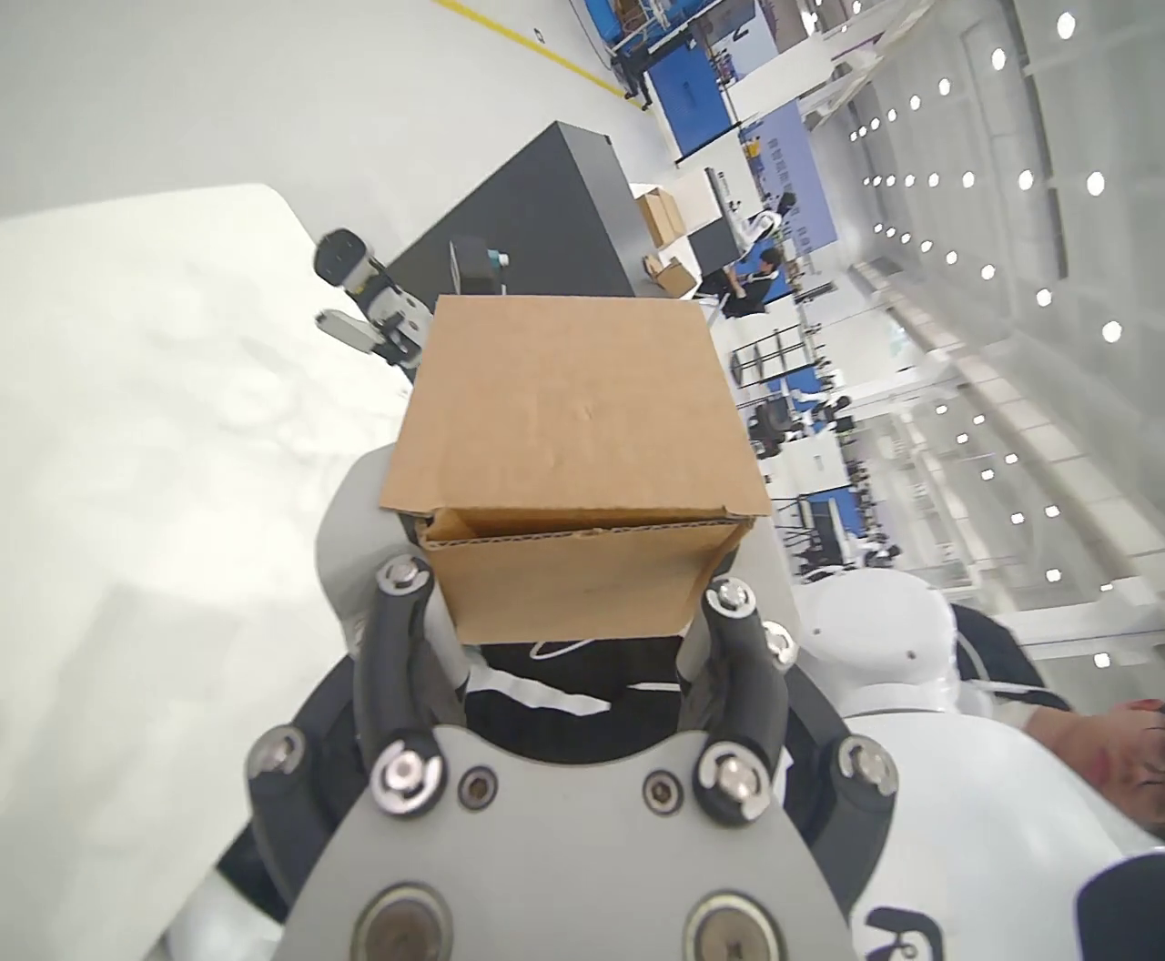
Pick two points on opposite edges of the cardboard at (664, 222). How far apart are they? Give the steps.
Physical size ≈ 24.4 cm
Opposite edges: (651, 190), (672, 242)
Size in pixels = √((672 − 651)² + (242 − 190)²) = 56 px
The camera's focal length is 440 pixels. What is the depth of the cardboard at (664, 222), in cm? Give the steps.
Depth = focal length × physical size / size in pixels = 440 × 24.4 / 56 = 191.7 cm
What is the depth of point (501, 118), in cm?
259.9
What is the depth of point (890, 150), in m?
6.260
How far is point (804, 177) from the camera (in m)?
5.856
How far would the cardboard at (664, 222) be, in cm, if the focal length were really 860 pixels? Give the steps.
Depth = focal length × physical size / size in pixels = 860 × 24.4 / 56 = 374.7 cm
